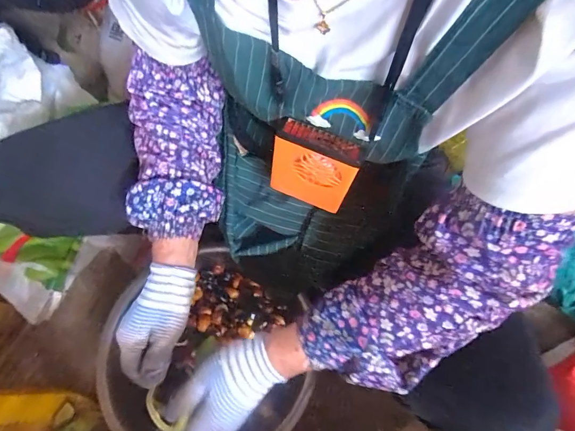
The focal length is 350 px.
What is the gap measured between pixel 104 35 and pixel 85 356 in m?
0.774

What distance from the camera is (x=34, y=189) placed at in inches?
18.69

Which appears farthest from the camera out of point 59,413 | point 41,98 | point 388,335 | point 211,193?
point 41,98

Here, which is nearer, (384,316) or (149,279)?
(384,316)

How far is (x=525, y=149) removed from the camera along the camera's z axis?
0.738ft

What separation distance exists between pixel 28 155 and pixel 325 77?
0.422 meters

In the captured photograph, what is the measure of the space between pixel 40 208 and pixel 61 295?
0.804ft

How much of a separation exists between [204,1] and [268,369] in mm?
330

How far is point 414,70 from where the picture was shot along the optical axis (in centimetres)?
24.2

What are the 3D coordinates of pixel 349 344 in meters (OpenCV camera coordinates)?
(0.057, 0.117, 0.315)

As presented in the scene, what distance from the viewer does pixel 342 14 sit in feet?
0.773

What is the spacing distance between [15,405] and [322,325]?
481mm

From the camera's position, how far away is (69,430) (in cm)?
58.2

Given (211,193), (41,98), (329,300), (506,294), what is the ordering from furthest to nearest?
(41,98), (211,193), (329,300), (506,294)

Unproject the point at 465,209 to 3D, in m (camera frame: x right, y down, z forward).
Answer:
(0.145, -0.004, 0.279)

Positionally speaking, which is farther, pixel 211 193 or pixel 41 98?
pixel 41 98

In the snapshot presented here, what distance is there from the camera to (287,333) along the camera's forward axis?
1.159 feet

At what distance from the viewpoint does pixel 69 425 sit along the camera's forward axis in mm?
585

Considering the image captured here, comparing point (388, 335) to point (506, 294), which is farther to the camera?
point (388, 335)

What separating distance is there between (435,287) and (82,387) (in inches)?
25.79

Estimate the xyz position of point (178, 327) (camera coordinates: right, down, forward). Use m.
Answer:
(-0.114, 0.119, 0.375)

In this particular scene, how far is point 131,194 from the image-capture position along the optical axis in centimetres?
40.0

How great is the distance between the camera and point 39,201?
47.7cm
